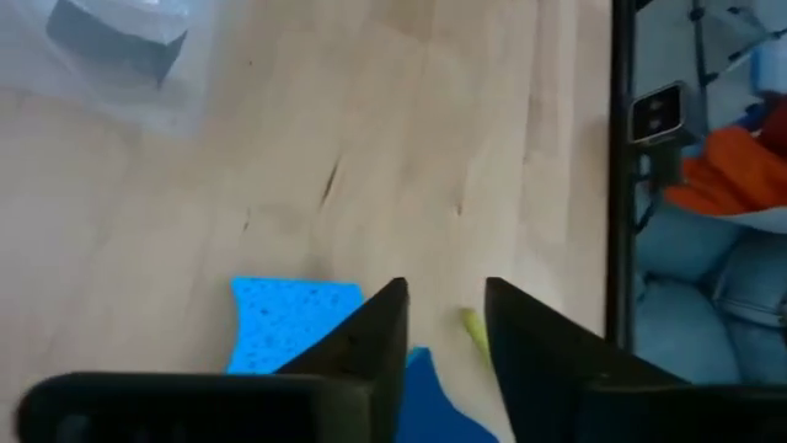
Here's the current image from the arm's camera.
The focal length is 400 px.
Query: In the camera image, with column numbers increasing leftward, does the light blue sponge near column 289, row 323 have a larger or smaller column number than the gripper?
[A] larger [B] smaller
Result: A
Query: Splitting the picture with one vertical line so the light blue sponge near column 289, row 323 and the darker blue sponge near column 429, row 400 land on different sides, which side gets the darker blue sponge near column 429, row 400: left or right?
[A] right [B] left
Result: A
